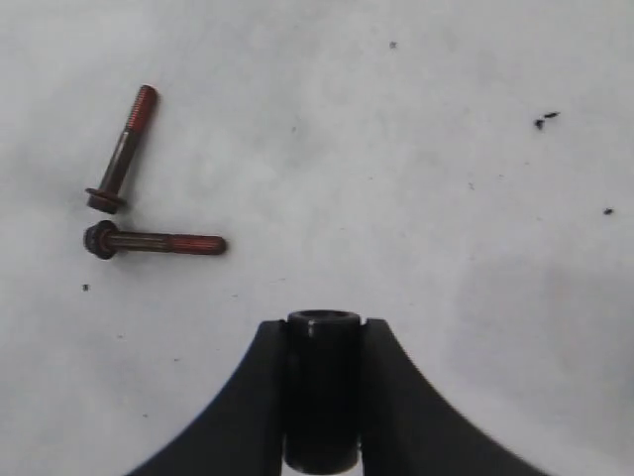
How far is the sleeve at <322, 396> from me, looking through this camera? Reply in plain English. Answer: Measured from the camera, the sleeve at <322, 396> is 10.0 cm away.
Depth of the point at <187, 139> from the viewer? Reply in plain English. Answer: The distance between the lens and the point at <187, 139> is 26.1 cm.
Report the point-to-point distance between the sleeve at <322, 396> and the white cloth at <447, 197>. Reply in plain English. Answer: The 3D distance between the sleeve at <322, 396> and the white cloth at <447, 197> comes to 13.5 cm.
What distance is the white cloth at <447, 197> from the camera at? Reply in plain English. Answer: The camera is separated from the white cloth at <447, 197> by 21.5 cm.
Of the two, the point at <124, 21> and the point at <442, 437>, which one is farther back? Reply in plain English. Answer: In this photo, of the point at <124, 21> and the point at <442, 437>, the more distant one is the point at <124, 21>.
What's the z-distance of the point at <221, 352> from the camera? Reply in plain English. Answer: The distance between the lens and the point at <221, 352> is 23.2 cm.
